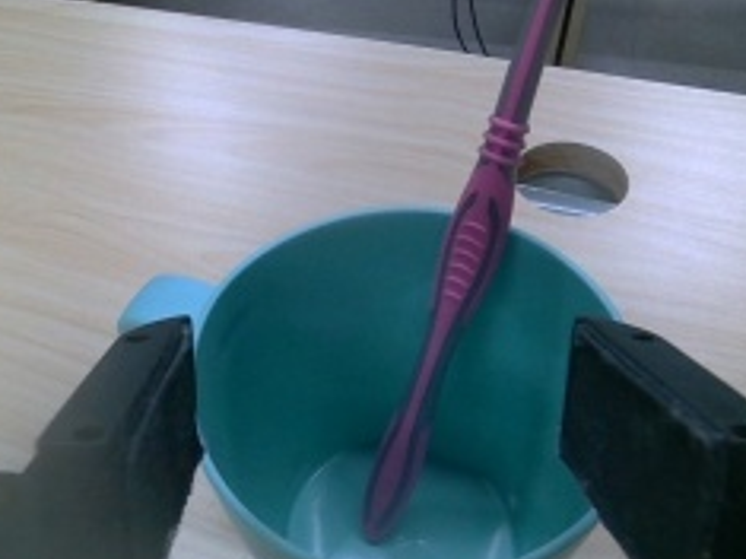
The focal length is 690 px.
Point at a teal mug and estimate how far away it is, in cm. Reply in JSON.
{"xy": [312, 319], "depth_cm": 17.3}
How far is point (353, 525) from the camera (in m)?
0.21
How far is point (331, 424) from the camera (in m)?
0.21
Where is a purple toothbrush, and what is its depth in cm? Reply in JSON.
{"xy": [477, 233], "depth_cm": 14.7}
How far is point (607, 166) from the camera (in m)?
0.32
